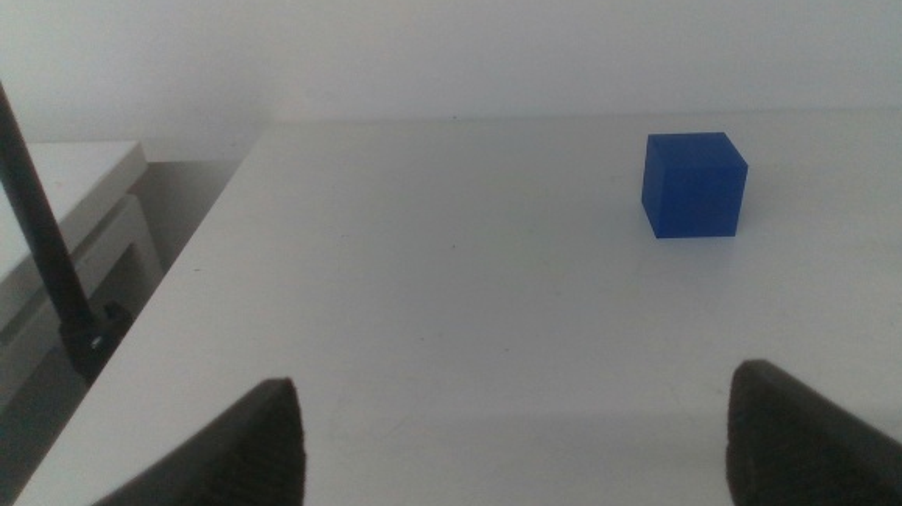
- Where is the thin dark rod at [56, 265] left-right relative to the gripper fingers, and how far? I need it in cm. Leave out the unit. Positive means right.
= -28.2
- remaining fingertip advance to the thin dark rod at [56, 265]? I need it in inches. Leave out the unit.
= 12.3
